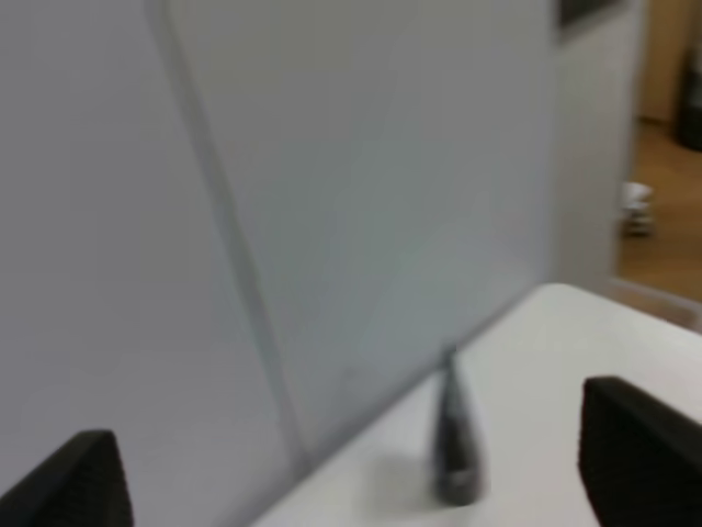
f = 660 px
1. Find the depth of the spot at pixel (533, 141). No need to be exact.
approximately 76 centimeters
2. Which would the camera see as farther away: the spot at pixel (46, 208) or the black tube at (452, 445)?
the black tube at (452, 445)
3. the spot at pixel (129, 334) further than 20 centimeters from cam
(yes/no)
yes
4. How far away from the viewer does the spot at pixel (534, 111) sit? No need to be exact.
approximately 74 centimeters
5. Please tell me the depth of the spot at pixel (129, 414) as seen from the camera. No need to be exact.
approximately 47 centimeters
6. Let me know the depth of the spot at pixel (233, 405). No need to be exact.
approximately 55 centimeters
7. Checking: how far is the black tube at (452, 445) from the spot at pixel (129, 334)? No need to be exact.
approximately 26 centimeters
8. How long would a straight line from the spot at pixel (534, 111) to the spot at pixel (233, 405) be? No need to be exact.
approximately 46 centimeters
